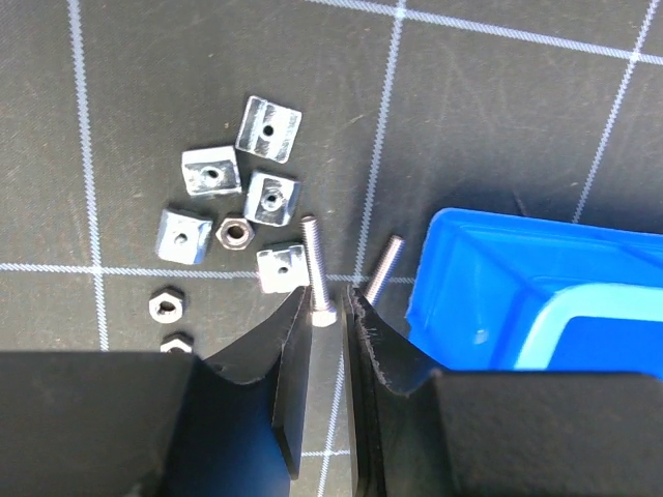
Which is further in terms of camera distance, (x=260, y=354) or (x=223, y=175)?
(x=223, y=175)

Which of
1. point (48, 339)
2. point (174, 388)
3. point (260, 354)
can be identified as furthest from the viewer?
point (48, 339)

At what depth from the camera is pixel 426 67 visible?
0.155 metres

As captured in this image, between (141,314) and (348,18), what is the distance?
14.5cm

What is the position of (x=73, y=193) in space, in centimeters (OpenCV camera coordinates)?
(-9.7, -2.1, 15.0)

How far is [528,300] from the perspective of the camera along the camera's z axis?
0.373ft

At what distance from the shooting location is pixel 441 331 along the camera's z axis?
16.3 centimetres

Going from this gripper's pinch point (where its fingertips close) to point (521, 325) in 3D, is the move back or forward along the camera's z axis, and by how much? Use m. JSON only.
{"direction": "back", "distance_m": 0.036}

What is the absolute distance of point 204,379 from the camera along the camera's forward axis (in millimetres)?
36

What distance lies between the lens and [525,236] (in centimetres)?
16.8

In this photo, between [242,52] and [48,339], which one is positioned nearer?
[242,52]

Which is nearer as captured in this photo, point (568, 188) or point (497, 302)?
point (497, 302)

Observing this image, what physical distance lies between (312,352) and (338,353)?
1.3 cm

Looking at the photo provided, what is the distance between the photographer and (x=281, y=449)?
7.0cm

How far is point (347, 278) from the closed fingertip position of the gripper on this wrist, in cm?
3.6

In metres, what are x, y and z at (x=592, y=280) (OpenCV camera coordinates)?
(0.088, 0.011, 0.137)

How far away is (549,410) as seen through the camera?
0.106 ft

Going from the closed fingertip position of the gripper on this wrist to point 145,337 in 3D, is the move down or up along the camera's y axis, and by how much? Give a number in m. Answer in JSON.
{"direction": "down", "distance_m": 0.021}

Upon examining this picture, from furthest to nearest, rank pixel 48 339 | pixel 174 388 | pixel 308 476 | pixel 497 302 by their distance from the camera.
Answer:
pixel 308 476 → pixel 48 339 → pixel 497 302 → pixel 174 388

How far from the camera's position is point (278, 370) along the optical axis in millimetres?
73

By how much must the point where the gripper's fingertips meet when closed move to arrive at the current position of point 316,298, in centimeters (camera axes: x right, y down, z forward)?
(-0.5, 0.4, 3.1)

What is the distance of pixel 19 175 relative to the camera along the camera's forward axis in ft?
0.474

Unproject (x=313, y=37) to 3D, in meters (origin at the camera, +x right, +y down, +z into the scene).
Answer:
(-0.007, -0.075, 0.144)

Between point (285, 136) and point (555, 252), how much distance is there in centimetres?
11.3

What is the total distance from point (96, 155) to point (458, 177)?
0.143 meters

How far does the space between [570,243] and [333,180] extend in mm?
104

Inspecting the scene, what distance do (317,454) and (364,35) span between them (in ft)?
0.677
